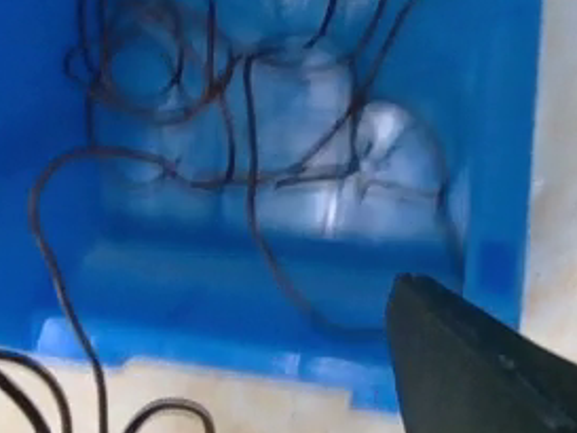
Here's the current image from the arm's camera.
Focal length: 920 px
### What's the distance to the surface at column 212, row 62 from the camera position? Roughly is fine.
Roughly 29 cm.

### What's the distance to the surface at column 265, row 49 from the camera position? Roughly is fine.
Roughly 29 cm.

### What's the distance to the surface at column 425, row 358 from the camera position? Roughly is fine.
Roughly 13 cm.

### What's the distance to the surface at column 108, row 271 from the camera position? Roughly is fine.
Roughly 31 cm.

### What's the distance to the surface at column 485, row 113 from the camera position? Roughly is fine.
Roughly 17 cm.

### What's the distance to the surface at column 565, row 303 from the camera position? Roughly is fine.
Roughly 29 cm.

